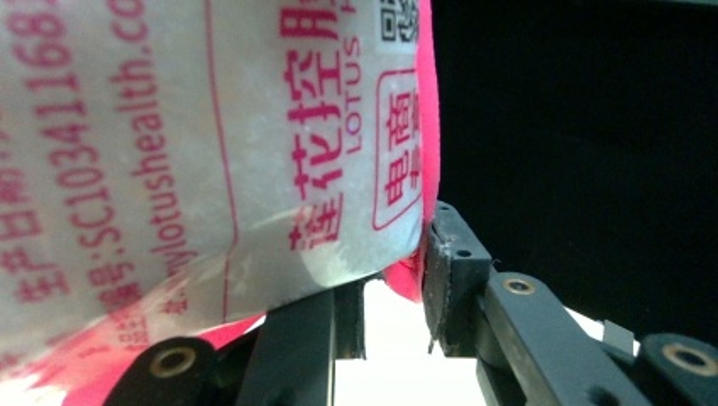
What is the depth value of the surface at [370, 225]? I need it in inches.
Roughly 2.8 inches.
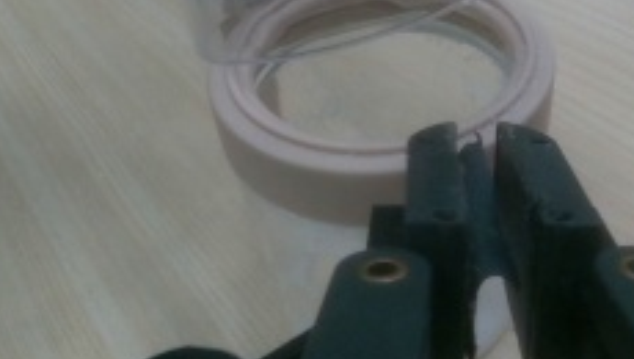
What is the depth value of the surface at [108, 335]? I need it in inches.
Roughly 8.1 inches.
